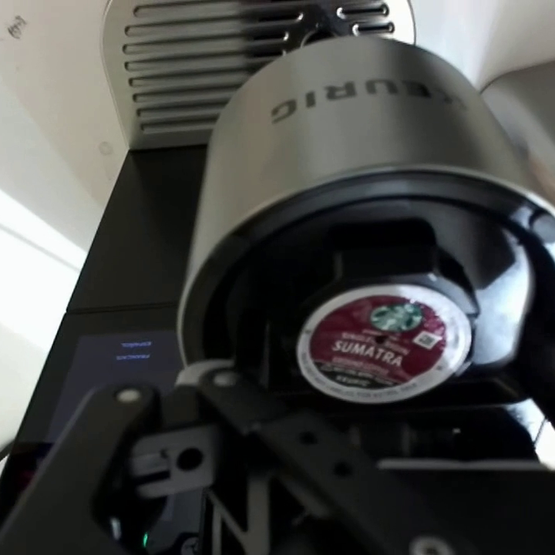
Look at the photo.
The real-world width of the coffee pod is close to fifty millimetres.
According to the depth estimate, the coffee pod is one hundred sixty-eight millimetres from the camera.
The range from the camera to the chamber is one hundred forty-eight millimetres.
